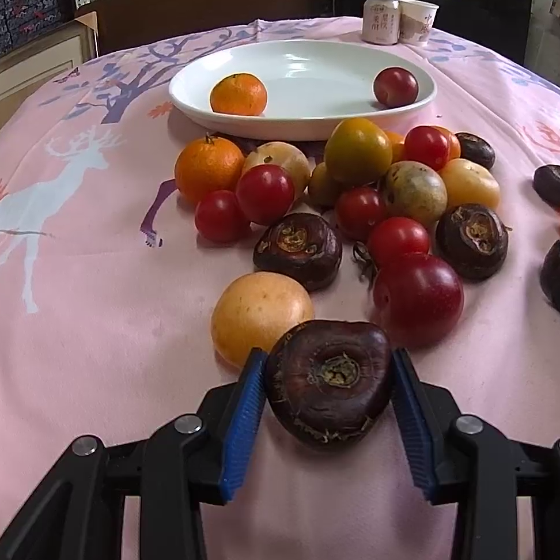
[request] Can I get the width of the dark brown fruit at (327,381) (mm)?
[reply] 39mm
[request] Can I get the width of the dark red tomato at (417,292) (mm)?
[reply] 37mm
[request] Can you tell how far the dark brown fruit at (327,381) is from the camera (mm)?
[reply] 105mm
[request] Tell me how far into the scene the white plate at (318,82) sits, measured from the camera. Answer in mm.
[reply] 350mm
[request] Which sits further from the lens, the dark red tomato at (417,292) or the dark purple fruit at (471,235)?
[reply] The dark purple fruit
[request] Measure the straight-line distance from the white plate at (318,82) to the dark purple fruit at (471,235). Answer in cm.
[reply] 27.2cm
